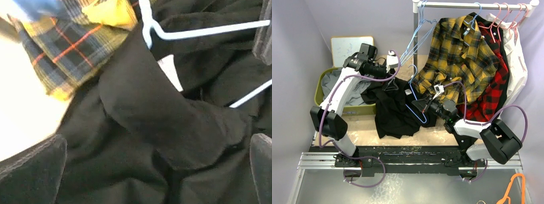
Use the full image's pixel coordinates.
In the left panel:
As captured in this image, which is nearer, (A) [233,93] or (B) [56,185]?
(B) [56,185]

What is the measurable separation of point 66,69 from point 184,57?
0.447 feet

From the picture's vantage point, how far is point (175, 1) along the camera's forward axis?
0.346 meters

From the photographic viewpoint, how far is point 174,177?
0.295m

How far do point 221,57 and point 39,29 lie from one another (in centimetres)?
21.0

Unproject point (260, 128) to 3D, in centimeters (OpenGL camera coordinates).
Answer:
(14.6, -3.2, -35.2)

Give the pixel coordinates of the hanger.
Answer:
(218,27)

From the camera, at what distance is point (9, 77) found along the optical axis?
437mm

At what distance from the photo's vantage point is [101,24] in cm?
36.4

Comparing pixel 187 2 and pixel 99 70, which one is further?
pixel 99 70

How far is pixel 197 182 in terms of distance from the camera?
28.9 centimetres

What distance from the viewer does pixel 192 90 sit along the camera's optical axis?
0.359 m

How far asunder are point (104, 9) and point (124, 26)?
1.36 inches

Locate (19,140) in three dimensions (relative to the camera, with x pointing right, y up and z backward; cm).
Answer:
(-14.9, -5.0, -42.2)

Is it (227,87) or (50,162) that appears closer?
(50,162)

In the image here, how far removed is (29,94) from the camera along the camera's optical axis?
43.0 cm

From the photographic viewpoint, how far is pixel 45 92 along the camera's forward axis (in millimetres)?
374

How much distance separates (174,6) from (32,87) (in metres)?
0.218
